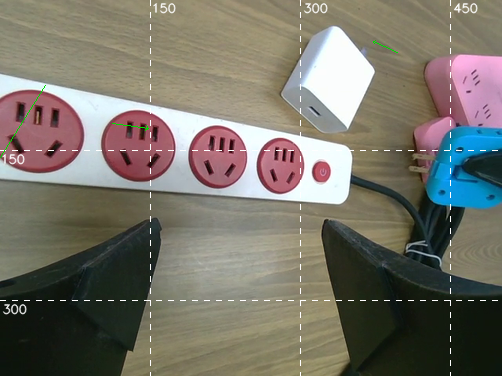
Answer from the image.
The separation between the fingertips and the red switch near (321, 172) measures 95 millimeters.
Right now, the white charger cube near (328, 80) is 131 millimeters from the gripper tips.
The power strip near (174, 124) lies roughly 68 millimeters from the fingertips.
